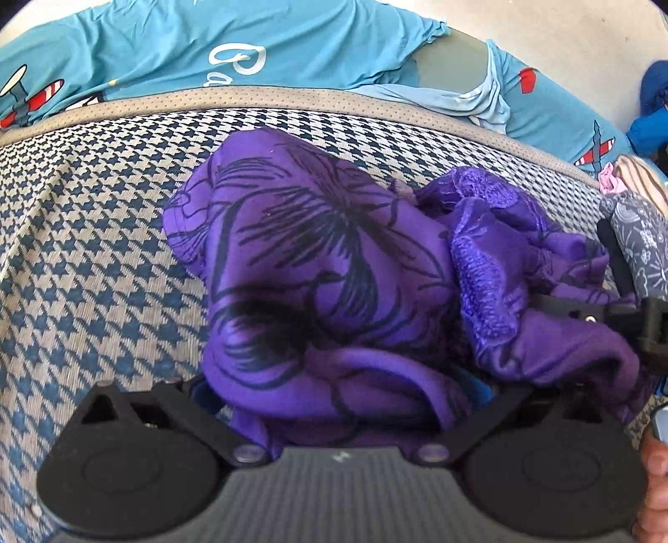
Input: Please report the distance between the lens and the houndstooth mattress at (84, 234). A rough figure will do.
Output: The depth is 17 cm.
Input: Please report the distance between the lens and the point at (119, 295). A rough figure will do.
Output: The depth is 16 cm.
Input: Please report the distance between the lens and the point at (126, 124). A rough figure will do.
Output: The depth is 27 cm.
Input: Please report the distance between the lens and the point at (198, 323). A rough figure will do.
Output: The depth is 16 cm.
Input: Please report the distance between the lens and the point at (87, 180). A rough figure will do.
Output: The depth is 20 cm.
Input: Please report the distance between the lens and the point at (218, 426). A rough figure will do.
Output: The depth is 7 cm.
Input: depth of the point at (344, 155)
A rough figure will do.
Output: Approximately 29 cm.
